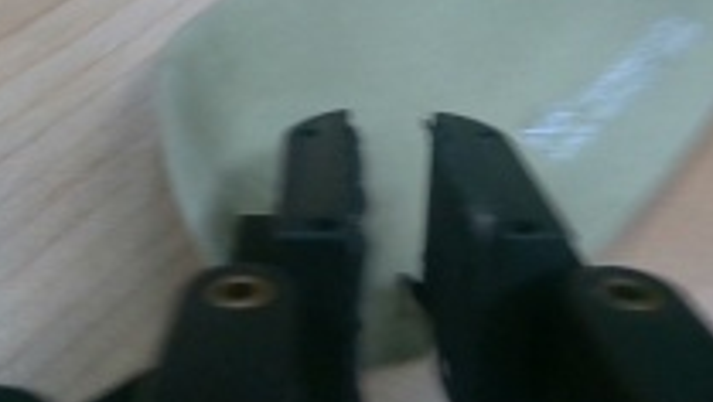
how far away is point [202, 49] from the camera in this shot
Approximately 4.8 inches
Estimate depth: point [602, 359].
Approximately 2.5 inches
Estimate the distance between the camera and point [202, 131].
Approximately 4.4 inches
Point [370, 103]: less than 4 inches from camera? (yes/no)
No
How much extra distance from the camera does point [182, 107] have compared with point [295, 172]?
Approximately 1.0 inches
What's the depth to point [462, 287]?
Approximately 3.3 inches
